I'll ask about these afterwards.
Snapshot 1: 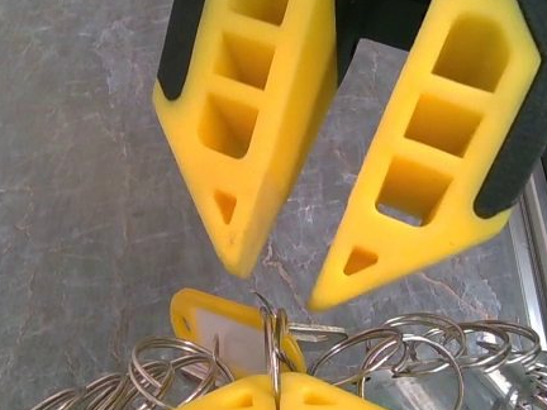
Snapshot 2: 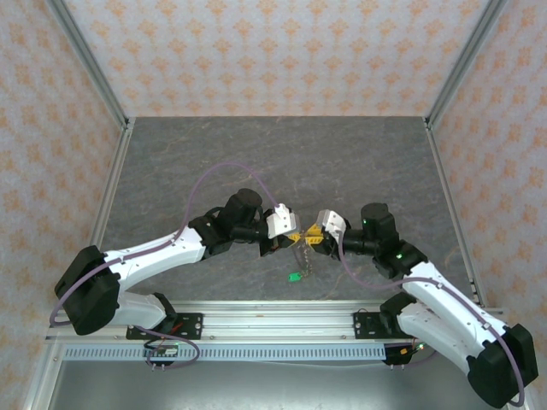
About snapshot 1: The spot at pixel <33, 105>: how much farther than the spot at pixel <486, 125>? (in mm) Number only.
305
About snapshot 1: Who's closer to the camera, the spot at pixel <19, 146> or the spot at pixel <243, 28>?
spot at pixel <243, 28>
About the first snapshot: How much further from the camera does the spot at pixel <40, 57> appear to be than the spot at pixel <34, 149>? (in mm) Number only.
61
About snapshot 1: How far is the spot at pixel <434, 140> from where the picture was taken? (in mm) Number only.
93
